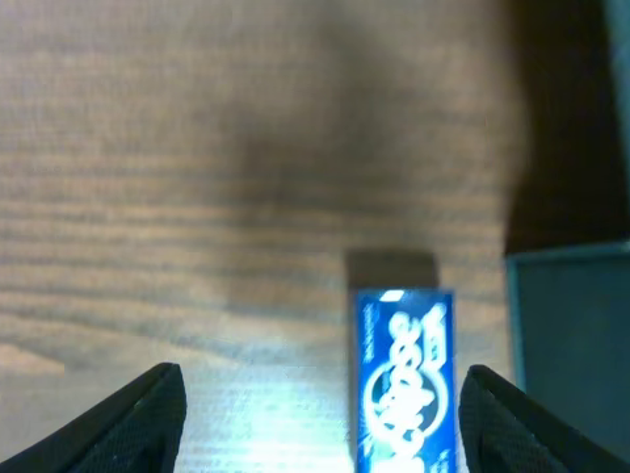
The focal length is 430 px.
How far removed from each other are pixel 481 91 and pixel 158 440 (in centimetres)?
18.3

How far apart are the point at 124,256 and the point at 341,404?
0.370 ft

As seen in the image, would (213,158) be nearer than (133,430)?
No

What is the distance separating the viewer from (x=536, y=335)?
161 millimetres

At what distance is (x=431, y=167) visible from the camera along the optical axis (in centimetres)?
18.7

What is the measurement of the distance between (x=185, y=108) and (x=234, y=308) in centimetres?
9.1

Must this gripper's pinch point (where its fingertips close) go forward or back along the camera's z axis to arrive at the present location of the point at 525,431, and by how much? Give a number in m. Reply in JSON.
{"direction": "back", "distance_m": 0.030}

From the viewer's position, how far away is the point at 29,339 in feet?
0.599

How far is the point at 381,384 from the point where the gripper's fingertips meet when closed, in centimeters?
7.1

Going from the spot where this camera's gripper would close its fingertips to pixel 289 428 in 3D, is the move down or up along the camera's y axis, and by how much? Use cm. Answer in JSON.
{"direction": "down", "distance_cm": 4.7}

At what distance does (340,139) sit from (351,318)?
78 millimetres

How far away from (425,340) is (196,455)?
10.8 centimetres

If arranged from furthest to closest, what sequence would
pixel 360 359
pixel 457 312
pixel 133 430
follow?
pixel 457 312 → pixel 360 359 → pixel 133 430

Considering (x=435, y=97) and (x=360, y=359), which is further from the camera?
(x=435, y=97)

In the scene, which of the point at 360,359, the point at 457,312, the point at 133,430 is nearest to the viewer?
the point at 133,430

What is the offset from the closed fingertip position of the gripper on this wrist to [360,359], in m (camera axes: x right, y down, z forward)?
(0.017, 0.012, 0.064)

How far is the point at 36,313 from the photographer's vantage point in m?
0.184

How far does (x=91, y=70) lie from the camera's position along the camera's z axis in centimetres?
19.2

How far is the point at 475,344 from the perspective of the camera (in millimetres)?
181

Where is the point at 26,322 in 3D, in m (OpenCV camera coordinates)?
(-0.124, 0.037, 0.183)

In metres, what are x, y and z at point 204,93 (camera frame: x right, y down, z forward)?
(-0.049, -0.064, 0.191)

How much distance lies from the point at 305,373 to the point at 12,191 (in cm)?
15.1

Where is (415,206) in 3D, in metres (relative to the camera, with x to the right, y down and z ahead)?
(0.044, -0.013, 0.186)

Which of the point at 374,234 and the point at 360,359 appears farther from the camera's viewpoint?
the point at 374,234

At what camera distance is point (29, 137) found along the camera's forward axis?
0.190 meters

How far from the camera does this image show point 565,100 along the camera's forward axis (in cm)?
18.9

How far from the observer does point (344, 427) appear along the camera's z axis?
0.587 feet
